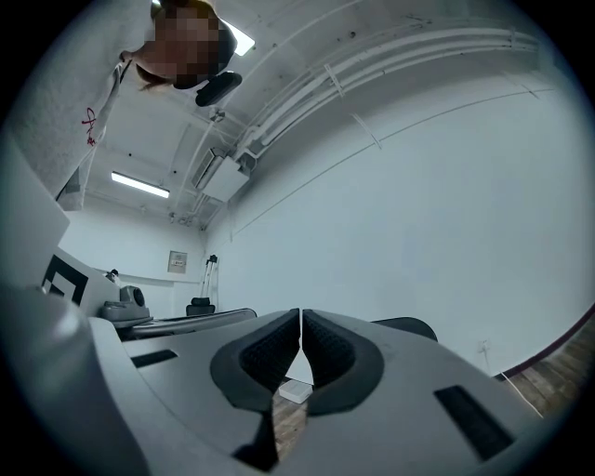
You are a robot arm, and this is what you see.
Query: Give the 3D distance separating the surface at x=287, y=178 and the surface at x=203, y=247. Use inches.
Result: 126
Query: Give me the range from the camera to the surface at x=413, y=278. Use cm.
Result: 73
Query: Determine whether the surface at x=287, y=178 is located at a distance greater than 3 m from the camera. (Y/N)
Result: N
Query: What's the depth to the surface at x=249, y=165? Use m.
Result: 2.10
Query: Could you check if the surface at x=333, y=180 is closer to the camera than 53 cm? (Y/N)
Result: N
